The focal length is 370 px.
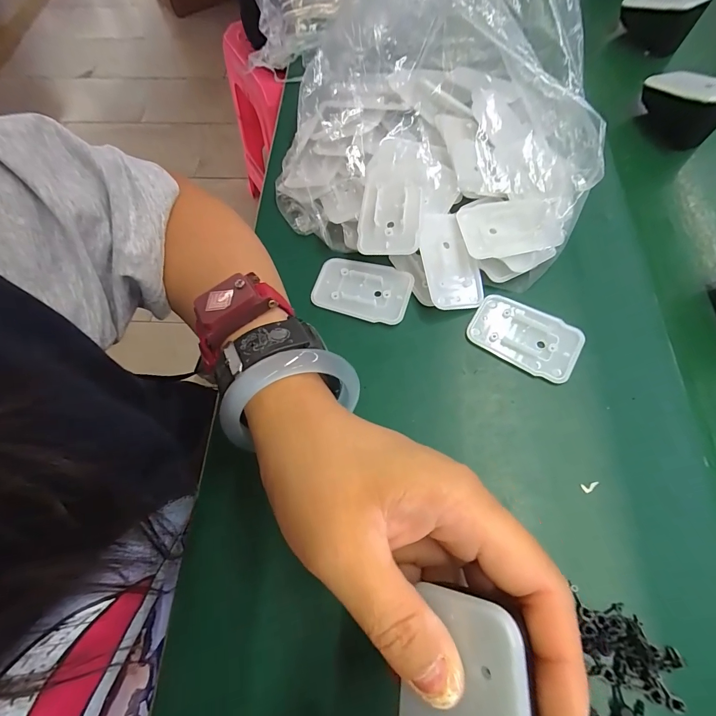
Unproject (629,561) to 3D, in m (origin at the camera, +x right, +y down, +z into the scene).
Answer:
(0.143, 0.107, 0.196)

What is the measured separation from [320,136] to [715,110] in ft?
1.053

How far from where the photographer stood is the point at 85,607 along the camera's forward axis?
143mm

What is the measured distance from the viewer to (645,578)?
193 mm

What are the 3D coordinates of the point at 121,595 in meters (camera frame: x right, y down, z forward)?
(-0.097, 0.097, 0.152)

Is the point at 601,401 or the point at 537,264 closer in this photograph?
the point at 601,401

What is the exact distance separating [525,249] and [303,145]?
0.189 meters

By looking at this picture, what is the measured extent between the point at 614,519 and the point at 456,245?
192 mm

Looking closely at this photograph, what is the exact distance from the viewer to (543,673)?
0.105 metres

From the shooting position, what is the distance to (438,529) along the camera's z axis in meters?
0.122

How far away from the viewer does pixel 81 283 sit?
19.2 centimetres

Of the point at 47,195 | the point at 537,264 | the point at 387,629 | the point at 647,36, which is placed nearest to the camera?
the point at 387,629

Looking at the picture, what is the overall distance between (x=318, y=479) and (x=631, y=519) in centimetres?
18.8

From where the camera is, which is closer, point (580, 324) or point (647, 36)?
point (580, 324)

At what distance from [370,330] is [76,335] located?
16.3 centimetres

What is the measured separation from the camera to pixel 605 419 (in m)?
0.226

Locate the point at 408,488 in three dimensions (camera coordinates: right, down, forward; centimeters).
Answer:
(1.6, 4.3, 12.1)

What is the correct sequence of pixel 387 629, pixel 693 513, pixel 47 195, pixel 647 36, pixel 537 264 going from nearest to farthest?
pixel 387 629, pixel 47 195, pixel 693 513, pixel 537 264, pixel 647 36

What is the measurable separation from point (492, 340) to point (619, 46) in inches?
16.51

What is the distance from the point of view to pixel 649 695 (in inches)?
6.73

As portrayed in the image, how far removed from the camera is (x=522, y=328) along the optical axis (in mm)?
249

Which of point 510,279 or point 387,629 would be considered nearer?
point 387,629

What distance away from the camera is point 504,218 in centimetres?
26.4
